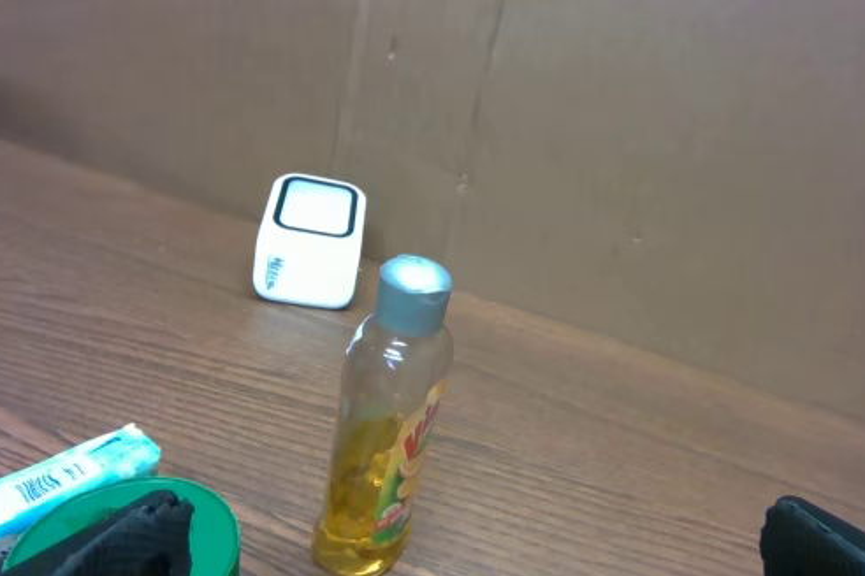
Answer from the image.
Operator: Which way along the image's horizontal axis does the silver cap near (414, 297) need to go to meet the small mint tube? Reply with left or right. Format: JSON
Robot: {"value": "left"}
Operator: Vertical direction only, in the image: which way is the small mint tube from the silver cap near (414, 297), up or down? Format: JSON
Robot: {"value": "down"}
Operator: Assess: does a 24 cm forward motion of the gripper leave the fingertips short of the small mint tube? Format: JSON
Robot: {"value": false}
